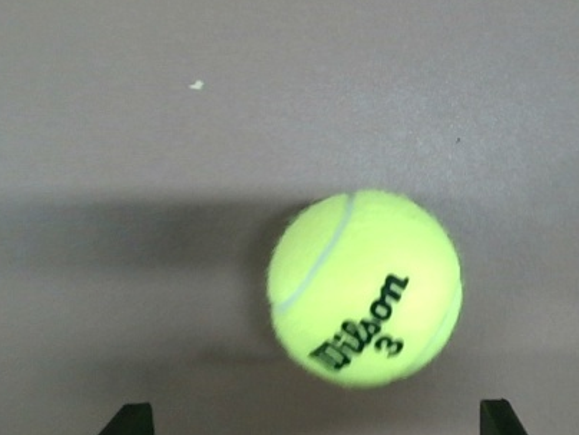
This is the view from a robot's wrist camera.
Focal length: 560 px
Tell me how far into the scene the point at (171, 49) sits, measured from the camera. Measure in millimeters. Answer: approximately 231 millimeters
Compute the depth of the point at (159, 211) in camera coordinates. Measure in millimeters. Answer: approximately 235 millimeters
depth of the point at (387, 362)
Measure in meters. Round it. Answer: approximately 0.17 meters
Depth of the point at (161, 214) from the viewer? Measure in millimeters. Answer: approximately 235 millimeters
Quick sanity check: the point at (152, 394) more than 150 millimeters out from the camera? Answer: yes
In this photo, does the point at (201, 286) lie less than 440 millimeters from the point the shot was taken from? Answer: yes
